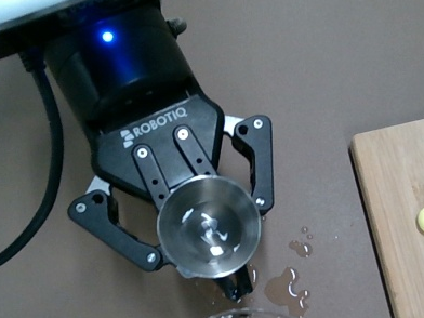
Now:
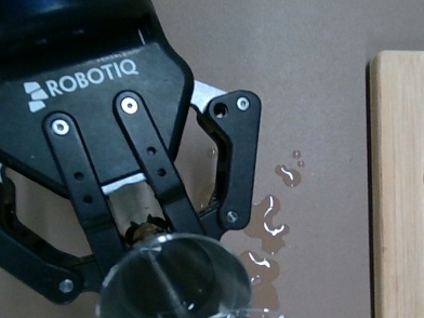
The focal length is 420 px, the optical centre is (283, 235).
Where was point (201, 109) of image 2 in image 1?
moved
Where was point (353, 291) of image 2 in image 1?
out of view
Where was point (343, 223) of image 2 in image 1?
[357, 279]
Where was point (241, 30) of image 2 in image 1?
hidden
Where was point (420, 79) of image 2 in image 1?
[392, 148]
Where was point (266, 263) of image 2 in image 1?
out of view
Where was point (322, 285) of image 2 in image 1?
out of view
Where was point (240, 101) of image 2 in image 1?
moved
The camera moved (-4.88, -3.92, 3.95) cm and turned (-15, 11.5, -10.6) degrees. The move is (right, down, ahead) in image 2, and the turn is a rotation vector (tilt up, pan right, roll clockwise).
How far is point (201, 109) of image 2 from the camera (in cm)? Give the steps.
In image 1: it moved, so can't triangulate
Estimated depth: about 16.3 cm
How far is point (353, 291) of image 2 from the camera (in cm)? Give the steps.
In image 1: out of view, so can't triangulate
Estimated depth: about 29.1 cm
